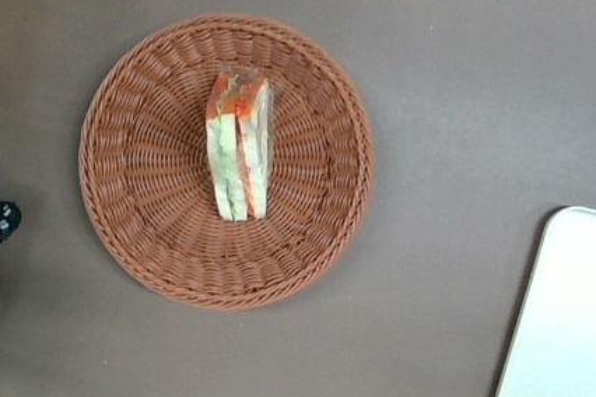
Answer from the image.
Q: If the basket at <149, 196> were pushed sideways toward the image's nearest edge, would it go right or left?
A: left
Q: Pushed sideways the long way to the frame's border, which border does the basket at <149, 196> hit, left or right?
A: right
